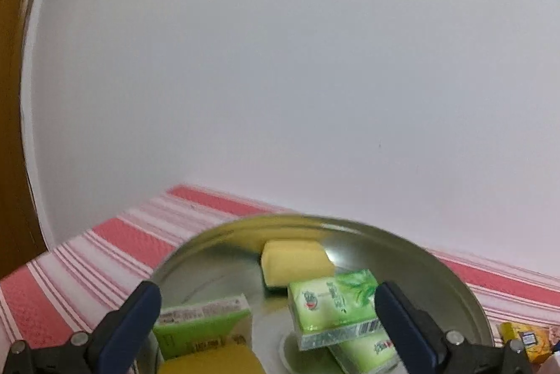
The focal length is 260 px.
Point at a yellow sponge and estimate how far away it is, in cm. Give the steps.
Pixel: (286, 260)
Endpoints: (261, 267), (325, 252)
Size in the image = √((325 − 261)² + (267 − 252)²) = 66 px
True size ≈ 7.3 cm
Distance from the camera = focal length × true size ÷ size in the image = 260 × 7.3 ÷ 66 = 28.8 cm
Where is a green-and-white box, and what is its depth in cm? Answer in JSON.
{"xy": [333, 310], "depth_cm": 18.4}
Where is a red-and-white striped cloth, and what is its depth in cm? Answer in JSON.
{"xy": [62, 293], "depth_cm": 21.0}
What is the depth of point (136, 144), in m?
0.577
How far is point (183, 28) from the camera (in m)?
0.412
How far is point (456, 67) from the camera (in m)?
0.265
